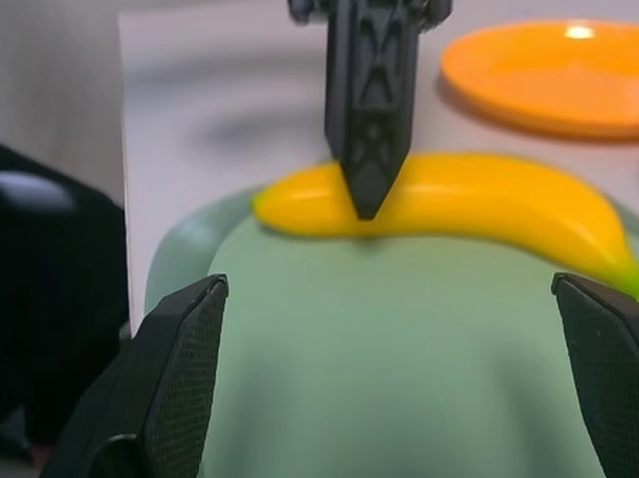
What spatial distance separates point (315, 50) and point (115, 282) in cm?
27.7

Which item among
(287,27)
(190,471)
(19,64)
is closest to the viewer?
(190,471)

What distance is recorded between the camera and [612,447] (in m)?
0.094

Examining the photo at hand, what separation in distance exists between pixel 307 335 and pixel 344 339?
14 millimetres

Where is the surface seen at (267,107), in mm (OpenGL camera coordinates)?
(-36, 93, -403)

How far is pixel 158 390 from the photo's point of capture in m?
0.083

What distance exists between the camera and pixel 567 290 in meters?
0.119

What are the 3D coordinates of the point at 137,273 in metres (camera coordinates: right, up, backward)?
(-0.081, -0.015, -0.251)

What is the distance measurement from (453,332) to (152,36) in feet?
1.655

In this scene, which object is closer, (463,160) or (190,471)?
(190,471)

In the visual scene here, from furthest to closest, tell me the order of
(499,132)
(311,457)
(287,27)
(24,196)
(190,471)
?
(287,27), (24,196), (499,132), (311,457), (190,471)

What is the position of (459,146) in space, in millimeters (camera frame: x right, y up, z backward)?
(84, 55, -335)

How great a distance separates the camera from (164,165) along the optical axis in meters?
0.337

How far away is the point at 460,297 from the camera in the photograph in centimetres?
22.1

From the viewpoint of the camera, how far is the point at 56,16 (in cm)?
94.9

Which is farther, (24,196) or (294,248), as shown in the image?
(24,196)

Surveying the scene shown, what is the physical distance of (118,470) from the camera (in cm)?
7.5

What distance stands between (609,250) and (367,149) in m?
0.101

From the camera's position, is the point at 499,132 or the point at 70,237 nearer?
the point at 499,132

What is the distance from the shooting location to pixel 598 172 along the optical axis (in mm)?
297

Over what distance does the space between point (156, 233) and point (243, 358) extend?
0.101 m

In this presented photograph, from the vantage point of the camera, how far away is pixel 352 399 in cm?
18.3

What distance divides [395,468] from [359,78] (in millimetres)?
140
